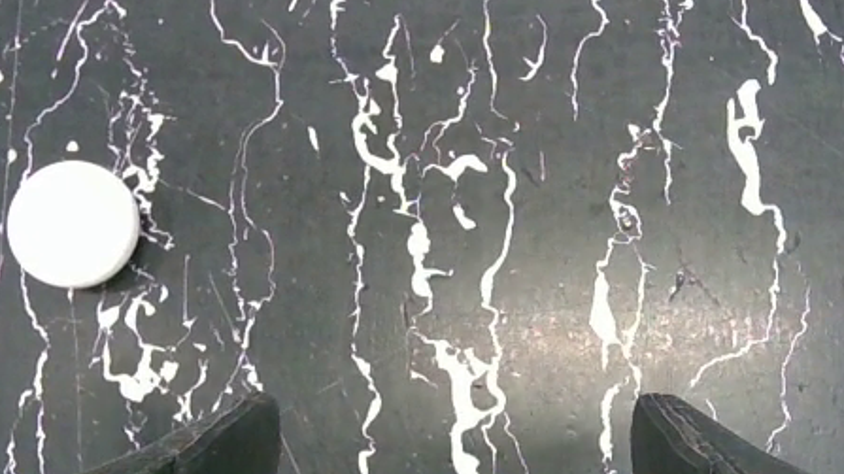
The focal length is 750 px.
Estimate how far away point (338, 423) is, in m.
0.28
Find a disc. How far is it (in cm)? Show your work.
Pixel: (74, 223)
Edges: (16, 196), (131, 254)
Size in pixels = sqrt((131 - 16)^2 + (254 - 196)^2) = 129 px
Actual size: about 4.8 cm
Distance from the camera = focal length * actual size / size in pixels = 750 * 4.8 / 129 = 27.9 cm
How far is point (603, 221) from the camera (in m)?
0.28
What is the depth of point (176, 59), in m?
0.30
